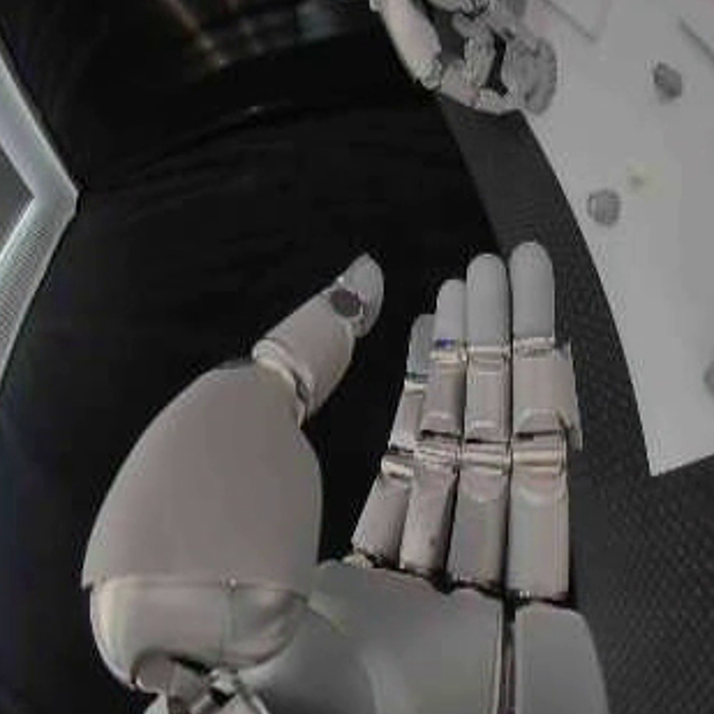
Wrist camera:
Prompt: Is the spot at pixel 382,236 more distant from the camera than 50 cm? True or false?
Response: true

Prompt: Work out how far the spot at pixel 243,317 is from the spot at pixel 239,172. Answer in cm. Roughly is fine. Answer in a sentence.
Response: I get 61 cm.

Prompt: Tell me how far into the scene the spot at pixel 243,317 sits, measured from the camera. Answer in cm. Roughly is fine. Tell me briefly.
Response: 83 cm or so.

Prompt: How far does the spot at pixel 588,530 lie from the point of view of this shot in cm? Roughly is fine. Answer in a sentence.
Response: I'd say 24 cm.

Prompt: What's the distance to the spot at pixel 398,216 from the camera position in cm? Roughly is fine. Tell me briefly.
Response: 91 cm or so.

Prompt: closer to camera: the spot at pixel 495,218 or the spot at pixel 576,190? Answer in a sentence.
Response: The spot at pixel 576,190 is nearer.

